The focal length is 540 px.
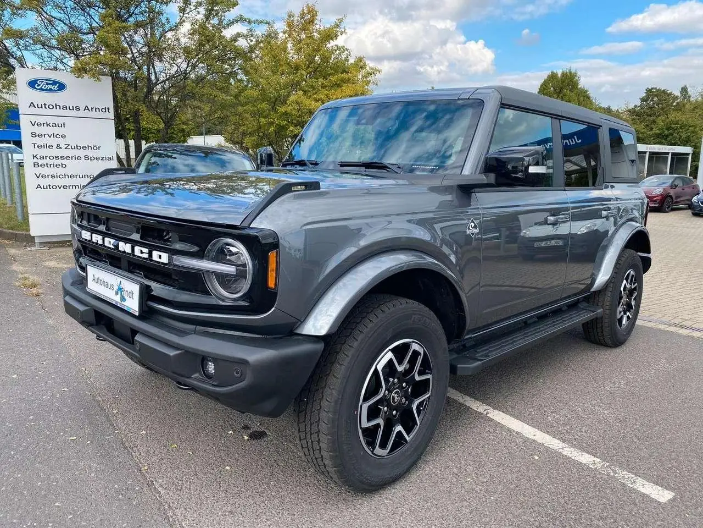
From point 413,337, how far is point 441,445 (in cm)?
81

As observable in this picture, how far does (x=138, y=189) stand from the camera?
2658 millimetres

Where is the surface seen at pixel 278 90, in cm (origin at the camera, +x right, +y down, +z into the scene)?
(-224, -533, 1650)

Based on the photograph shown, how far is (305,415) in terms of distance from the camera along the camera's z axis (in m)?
2.33

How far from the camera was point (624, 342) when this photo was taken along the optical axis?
4.85 m

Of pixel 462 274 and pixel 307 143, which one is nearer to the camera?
pixel 462 274

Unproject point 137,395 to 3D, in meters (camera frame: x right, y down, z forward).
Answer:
(-1.39, 0.86, 3.49)

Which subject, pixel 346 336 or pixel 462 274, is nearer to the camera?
pixel 346 336

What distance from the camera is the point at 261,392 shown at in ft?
6.82

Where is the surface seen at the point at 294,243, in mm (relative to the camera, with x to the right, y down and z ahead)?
(-223, -81, 2105)

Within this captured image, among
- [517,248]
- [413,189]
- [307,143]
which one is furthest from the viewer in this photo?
[307,143]

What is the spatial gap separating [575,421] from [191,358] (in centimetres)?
241

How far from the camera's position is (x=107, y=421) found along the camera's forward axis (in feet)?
10.3

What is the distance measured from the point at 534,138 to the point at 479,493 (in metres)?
2.24

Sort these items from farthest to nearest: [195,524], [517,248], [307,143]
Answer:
[307,143] → [517,248] → [195,524]

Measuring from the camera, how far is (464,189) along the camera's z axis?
2.86 meters

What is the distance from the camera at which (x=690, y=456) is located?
292 centimetres

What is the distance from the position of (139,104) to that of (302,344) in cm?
1046

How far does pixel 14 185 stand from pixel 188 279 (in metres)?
11.2

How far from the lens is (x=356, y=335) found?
7.62 feet

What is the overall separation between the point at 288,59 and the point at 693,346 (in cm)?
1546

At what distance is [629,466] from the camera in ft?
9.23

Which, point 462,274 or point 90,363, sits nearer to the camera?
point 462,274
